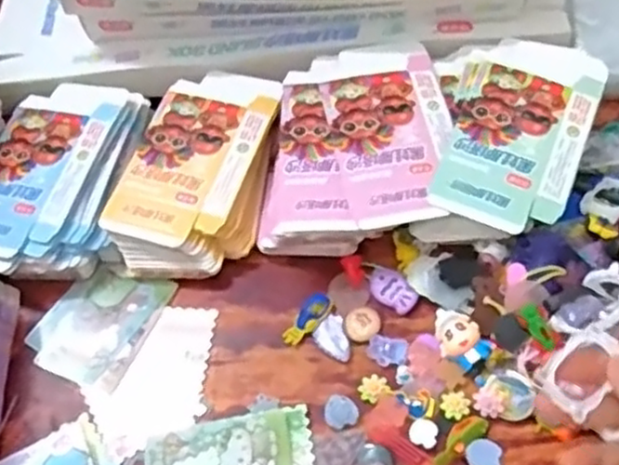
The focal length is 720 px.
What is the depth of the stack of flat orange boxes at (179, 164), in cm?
51.9
